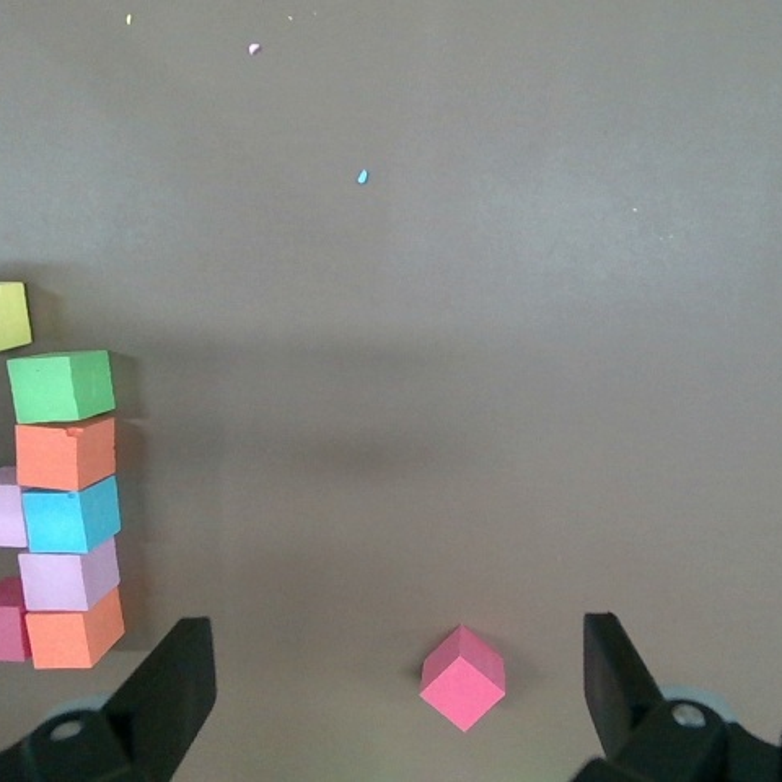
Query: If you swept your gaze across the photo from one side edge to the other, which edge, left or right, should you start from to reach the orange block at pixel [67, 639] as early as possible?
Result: left
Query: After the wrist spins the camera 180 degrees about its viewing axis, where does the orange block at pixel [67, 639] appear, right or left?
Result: right
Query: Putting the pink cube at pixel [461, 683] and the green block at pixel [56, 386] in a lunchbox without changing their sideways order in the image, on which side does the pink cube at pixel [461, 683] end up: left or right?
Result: right
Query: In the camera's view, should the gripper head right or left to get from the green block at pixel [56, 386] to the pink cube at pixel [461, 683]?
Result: right
